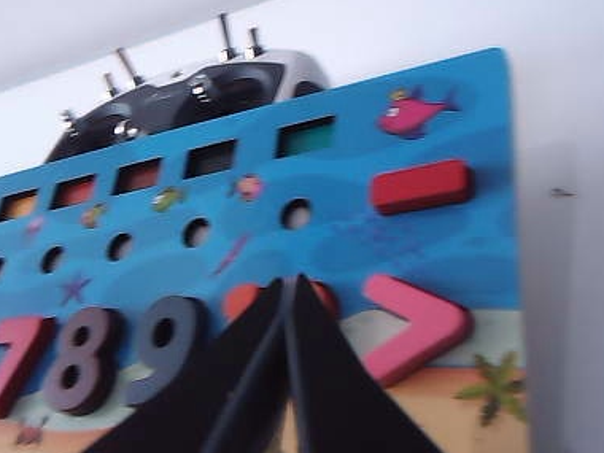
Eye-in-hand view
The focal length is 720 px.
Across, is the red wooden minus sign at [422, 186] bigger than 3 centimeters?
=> no
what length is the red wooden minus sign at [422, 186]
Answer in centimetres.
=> ~3.3 centimeters
